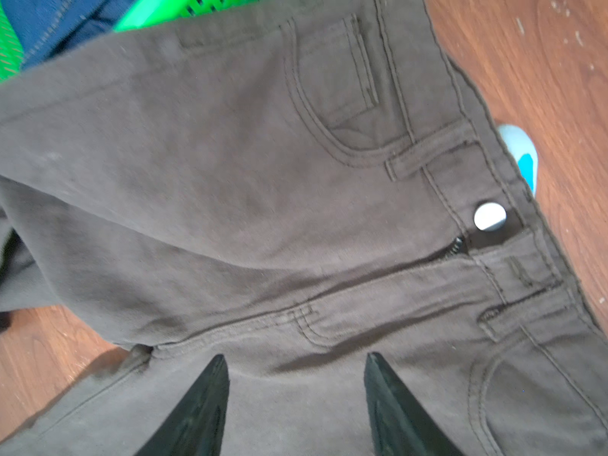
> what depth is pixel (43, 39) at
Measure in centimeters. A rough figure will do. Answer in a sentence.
From where the picture was taken, pixel (43, 39) is about 20 cm away.
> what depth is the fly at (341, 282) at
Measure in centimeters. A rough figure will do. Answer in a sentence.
From where the picture was taken, the fly at (341, 282) is about 19 cm away.
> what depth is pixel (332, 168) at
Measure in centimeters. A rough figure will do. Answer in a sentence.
From where the picture was taken, pixel (332, 168) is about 18 cm away.
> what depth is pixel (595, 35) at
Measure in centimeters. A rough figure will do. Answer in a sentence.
From where the picture was taken, pixel (595, 35) is about 17 cm away.
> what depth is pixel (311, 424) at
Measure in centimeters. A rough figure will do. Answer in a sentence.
From where the picture was taken, pixel (311, 424) is about 21 cm away.
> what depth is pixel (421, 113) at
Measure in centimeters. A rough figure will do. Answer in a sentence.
From where the picture was taken, pixel (421, 113) is about 17 cm away.
